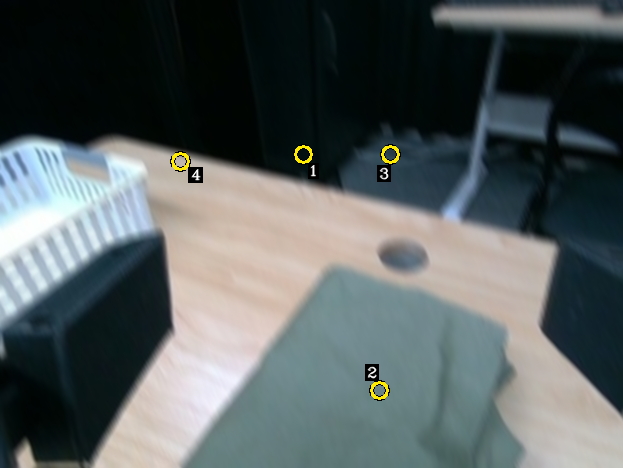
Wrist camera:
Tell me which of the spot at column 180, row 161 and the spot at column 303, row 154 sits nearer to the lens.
spot at column 180, row 161
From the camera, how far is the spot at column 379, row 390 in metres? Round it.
0.3
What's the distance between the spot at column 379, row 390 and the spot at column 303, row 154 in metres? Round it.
1.5
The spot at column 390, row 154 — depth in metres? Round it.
2.1
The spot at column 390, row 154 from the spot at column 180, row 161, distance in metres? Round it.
1.6
